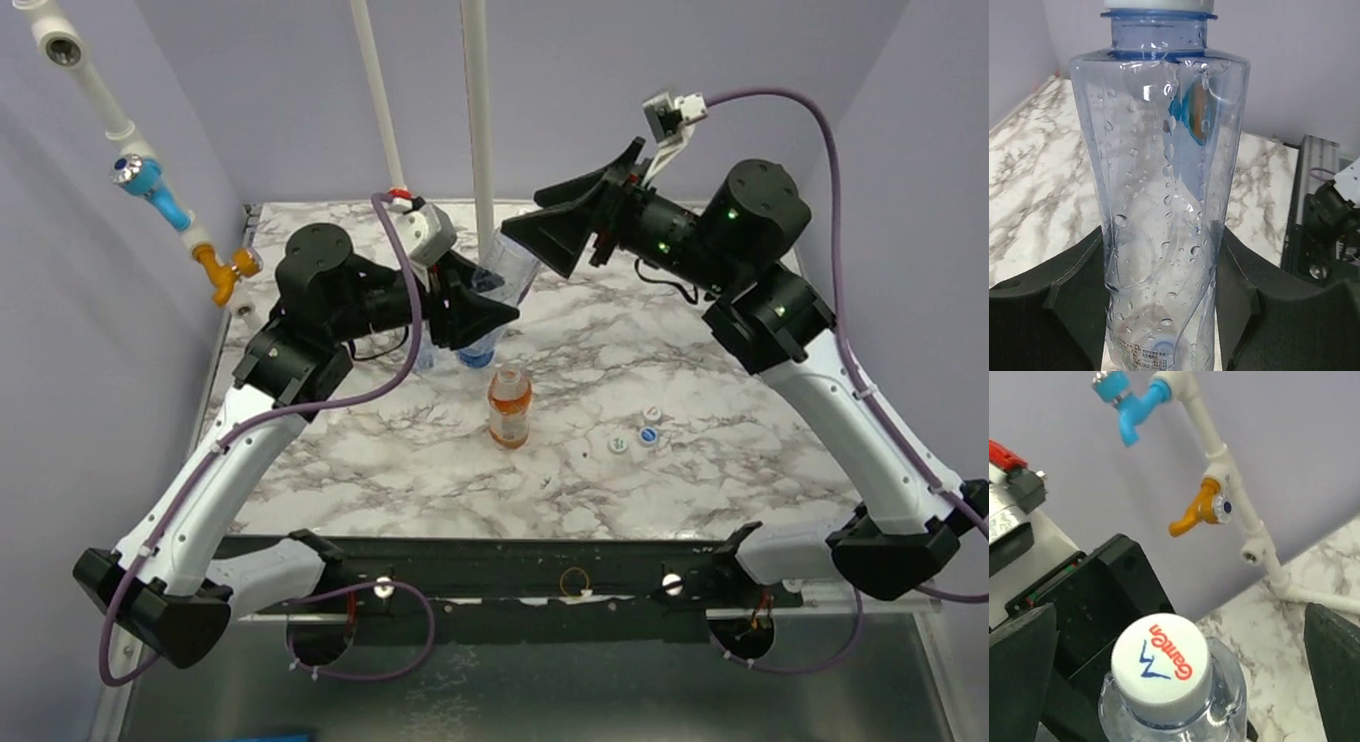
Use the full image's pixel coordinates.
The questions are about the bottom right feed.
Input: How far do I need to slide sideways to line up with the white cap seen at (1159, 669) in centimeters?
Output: left by 0.5
